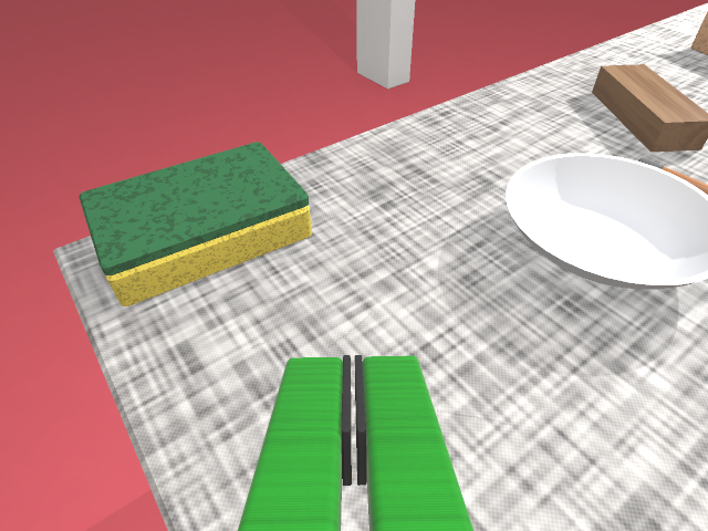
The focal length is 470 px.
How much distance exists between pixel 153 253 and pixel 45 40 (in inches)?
109.66

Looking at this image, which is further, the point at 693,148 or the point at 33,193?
the point at 33,193

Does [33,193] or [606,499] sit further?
[33,193]

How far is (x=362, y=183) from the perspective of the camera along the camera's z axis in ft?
0.849

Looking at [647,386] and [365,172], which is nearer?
[647,386]

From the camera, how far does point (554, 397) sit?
0.164 metres

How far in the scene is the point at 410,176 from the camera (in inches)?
10.35

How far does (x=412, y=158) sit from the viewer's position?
0.276 meters

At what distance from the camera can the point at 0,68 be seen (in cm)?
206.2

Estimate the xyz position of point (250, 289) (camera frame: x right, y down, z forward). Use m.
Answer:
(-0.044, 0.010, 0.202)

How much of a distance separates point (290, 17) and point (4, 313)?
2.109 metres

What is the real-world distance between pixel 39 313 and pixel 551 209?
1.147 meters

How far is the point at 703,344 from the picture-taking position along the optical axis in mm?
179

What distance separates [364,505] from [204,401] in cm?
6.5

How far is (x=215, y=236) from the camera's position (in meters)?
0.195

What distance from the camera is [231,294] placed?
0.200 meters

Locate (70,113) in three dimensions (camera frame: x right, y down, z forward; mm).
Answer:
(-1049, -562, 1744)
